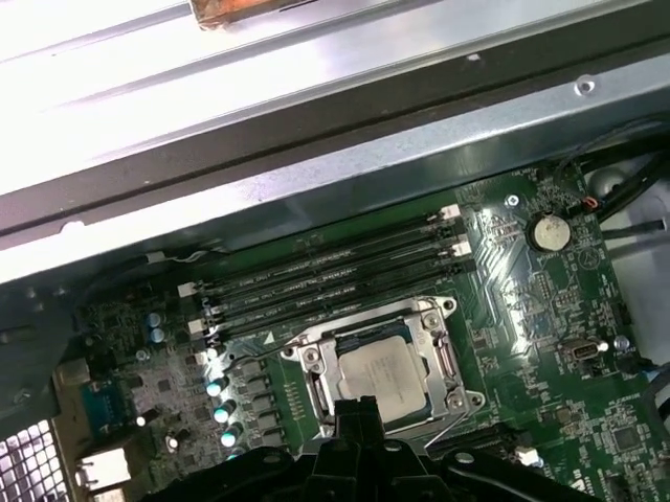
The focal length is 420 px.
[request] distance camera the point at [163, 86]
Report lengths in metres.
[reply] 0.268 metres
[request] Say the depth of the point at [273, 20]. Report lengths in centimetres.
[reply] 26.7 centimetres
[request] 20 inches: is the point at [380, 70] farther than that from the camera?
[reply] No
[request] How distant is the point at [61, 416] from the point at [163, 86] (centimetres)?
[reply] 20.3 centimetres
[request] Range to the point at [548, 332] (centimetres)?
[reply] 23.3 centimetres
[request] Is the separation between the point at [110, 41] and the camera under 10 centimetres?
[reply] No
